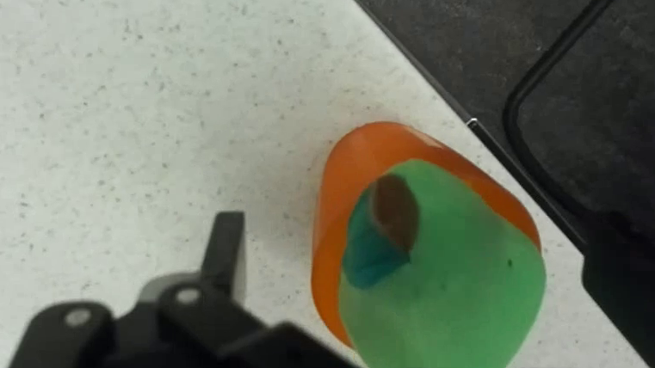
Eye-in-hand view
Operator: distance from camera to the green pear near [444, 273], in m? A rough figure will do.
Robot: 0.17 m.
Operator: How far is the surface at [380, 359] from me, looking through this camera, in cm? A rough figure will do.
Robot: Maybe 19 cm.
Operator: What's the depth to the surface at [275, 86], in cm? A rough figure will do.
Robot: Looks like 26 cm.
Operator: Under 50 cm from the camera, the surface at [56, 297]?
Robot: Yep
